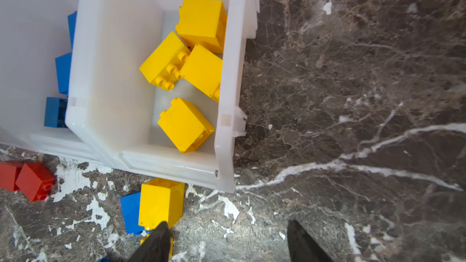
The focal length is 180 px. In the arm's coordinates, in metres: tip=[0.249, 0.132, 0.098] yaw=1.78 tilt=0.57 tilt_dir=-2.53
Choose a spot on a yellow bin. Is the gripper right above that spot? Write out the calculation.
Yellow bin: at (233, 81)
Where the gripper would land: (247, 186)
Gap right in the image ≈ 0.002 m
Gap up in the image ≈ 0.078 m
Image right, in the arm's axes = (cos(yaw), sin(yaw)) = (cos(1.78), sin(1.78)) = (-0.208, 0.978)
Image up, in the arm's axes = (-sin(yaw), cos(yaw)) = (-0.978, -0.208)
Move = gap right * image right + gap up * image up = 0.002 * (-0.208, 0.978) + 0.078 * (-0.978, -0.208) = (-0.077, -0.014) m
Target = tip + move = (0.249, 0.132) + (-0.077, -0.014) = (0.172, 0.118) m
Length of the move = sqrt((-0.077)^2 + (-0.014)^2) = 0.078 m
Lined up (within 0.02 m)? 0.078 >= 0.02, so no
